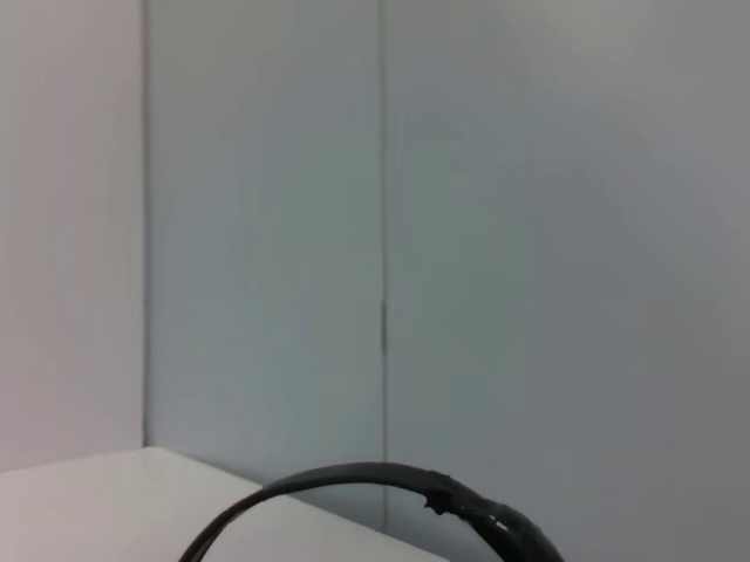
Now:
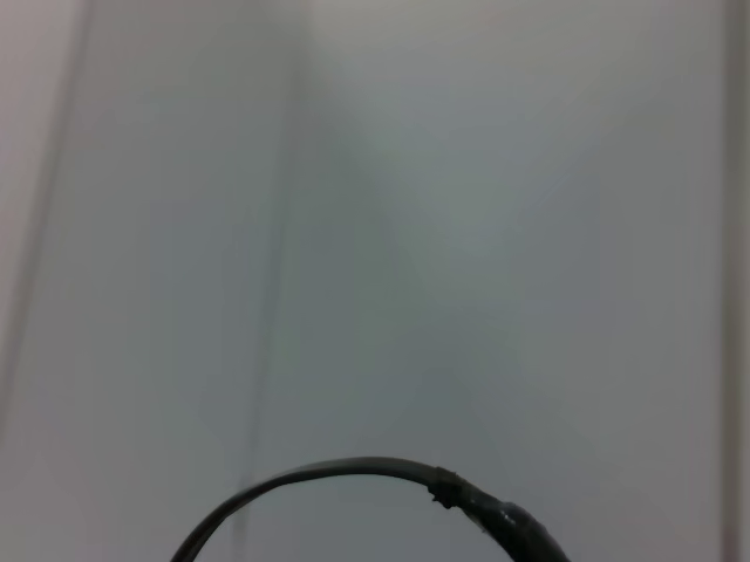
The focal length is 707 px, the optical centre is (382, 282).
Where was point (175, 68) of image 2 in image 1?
out of view
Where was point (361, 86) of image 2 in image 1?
out of view
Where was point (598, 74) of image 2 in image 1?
out of view
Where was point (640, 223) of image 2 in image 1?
out of view
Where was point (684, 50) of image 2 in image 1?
out of view
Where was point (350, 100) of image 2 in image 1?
out of view
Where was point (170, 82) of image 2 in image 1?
out of view
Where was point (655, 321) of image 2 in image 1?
out of view
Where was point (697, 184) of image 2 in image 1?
out of view
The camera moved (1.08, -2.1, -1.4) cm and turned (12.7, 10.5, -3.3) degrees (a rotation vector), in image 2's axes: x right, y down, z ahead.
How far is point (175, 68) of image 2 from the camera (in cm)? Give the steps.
Same point in image 1: out of view, so can't triangulate
Estimated depth: about 49.8 cm
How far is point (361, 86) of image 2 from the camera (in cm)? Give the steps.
Same point in image 1: out of view, so can't triangulate
Estimated depth: about 43.5 cm
